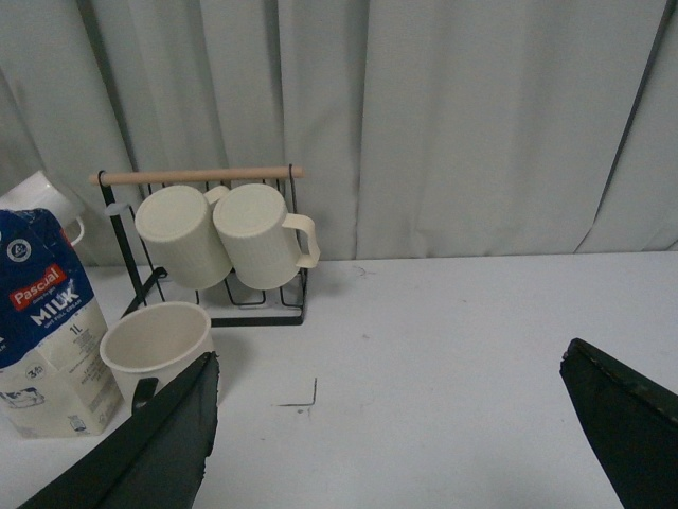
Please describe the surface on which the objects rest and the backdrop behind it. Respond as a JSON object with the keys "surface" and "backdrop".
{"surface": "white tabletop", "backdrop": "pale grey curtain"}
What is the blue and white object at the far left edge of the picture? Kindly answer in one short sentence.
It is a carton of Pascual milk.
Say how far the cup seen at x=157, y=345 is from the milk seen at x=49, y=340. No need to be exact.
Around 0.11 metres, point to point.
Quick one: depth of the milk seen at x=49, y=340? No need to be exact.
The milk seen at x=49, y=340 sits about 0.33 metres away.
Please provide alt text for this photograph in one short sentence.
Cream mugs, a wire rack and a Pascual milk carton are gathered on the left of a white table, with dark gripper fingers in the foreground.
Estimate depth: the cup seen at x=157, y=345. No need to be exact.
It's roughly 0.43 metres from the lens.
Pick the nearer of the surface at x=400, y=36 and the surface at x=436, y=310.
The surface at x=400, y=36.
